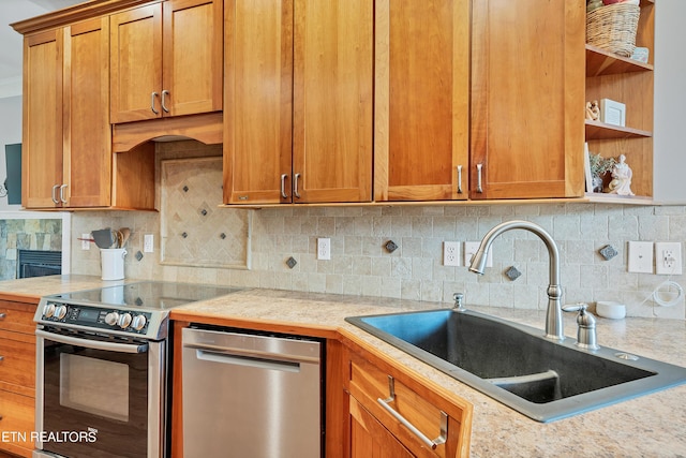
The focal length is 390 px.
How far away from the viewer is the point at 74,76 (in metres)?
2.37

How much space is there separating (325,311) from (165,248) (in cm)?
139

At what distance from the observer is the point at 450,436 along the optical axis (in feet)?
2.89

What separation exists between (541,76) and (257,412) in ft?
5.45

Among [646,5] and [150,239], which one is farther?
[150,239]

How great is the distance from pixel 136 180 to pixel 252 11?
1.25 metres

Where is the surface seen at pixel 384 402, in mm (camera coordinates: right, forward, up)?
(121, 1148, -508)

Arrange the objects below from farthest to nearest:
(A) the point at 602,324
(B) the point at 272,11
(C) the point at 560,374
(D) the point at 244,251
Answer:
(D) the point at 244,251 > (B) the point at 272,11 > (A) the point at 602,324 > (C) the point at 560,374

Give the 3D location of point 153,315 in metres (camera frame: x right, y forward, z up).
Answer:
(-0.82, 1.70, -0.37)

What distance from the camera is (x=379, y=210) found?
2.04 meters

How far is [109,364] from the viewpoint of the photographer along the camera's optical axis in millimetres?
1786

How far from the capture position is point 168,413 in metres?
1.72

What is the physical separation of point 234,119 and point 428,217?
107 cm

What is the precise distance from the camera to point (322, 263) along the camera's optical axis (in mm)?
2168

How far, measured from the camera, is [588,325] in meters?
1.11

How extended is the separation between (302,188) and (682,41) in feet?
5.26

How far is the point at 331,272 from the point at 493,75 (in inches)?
48.4

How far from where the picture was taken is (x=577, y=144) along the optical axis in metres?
1.35

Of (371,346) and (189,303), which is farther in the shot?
(189,303)

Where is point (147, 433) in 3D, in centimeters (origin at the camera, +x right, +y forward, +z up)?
(-85, 170, -89)

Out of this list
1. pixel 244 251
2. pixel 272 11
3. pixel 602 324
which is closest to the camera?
pixel 602 324

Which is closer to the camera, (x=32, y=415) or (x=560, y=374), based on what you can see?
(x=560, y=374)

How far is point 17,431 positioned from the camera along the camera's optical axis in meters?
2.05
